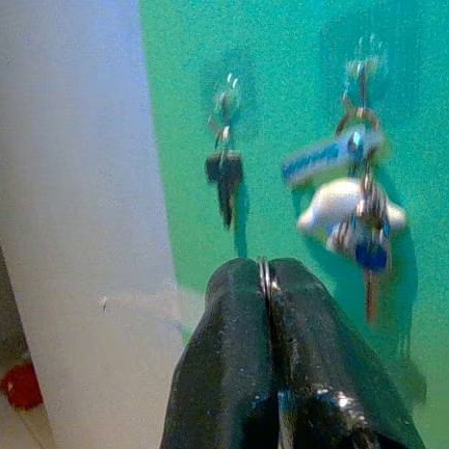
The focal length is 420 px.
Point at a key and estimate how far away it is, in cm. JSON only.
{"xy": [222, 165], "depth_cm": 27.4}
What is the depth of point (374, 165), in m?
0.204
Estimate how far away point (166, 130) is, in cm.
33.3
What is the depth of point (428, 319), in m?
0.211
